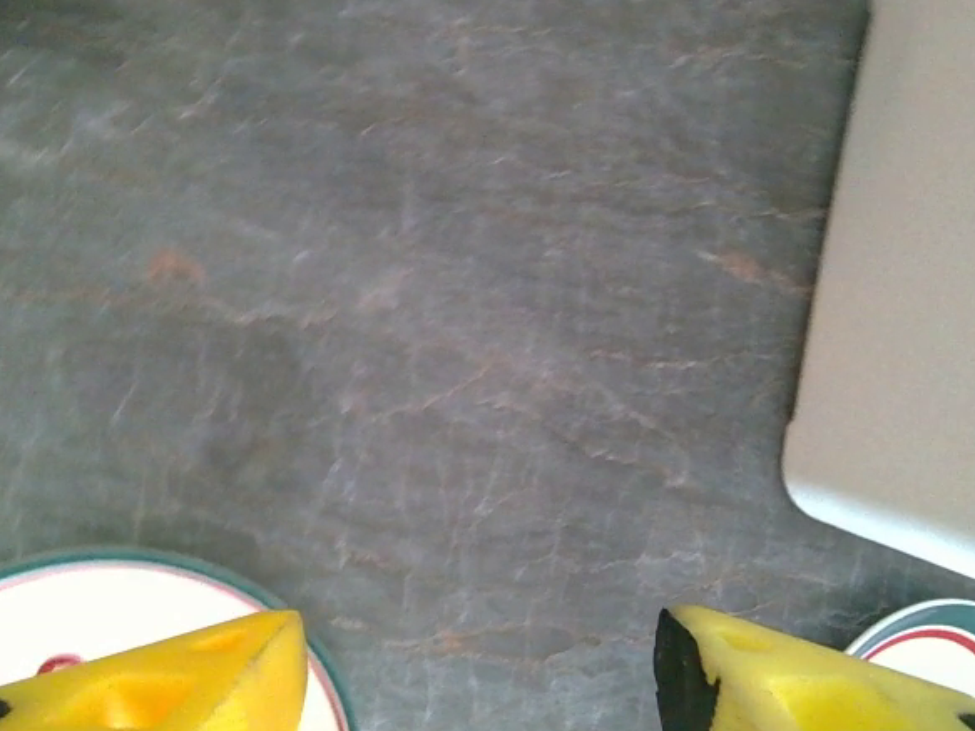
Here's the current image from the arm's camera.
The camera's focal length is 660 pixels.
In the left-right direction, the round cream teal-and-red banded plate at pixel <34, 616> is displaced from the claw by 148 mm left.
In the gripper's forward direction, the gap from the tips to the round cream teal-and-red banded plate at pixel <34, 616> measures 94 mm.
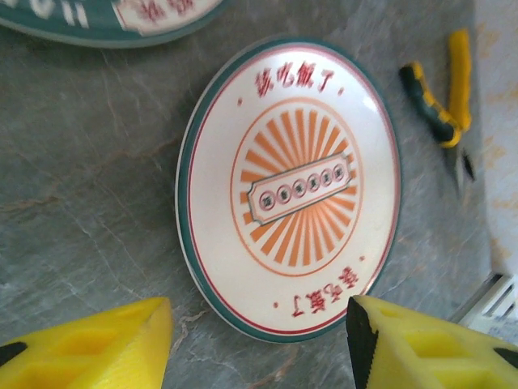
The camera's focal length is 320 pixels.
In the left-right direction, the round cream teal-and-red banded plate at pixel <288, 176> is displaced from the claw by 17 mm right.
In the gripper's forward direction, the gap from the tips to the round cream teal-and-red banded plate at pixel <288, 176> measures 111 mm.
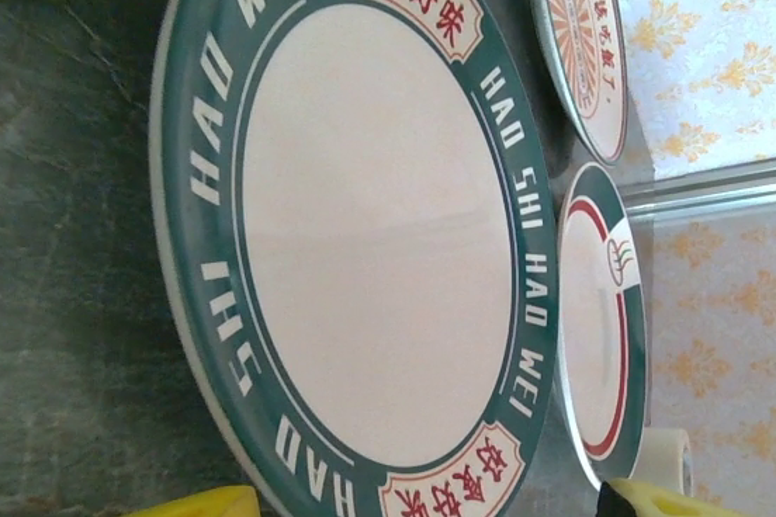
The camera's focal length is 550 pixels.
In the left-right direction, the lettered plate at pixel <356, 218> is displaced from the claw by 20 mm left.
In the gripper's forward direction, the gap from the tips to the lettered plate at pixel <356, 218> measures 70 mm.
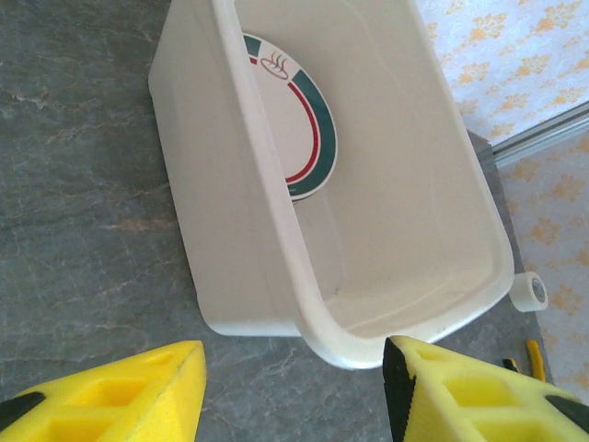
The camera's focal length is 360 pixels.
In the gripper's forward direction, the gap from the tips to the teal-and-red banded plate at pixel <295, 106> measures 350 mm.
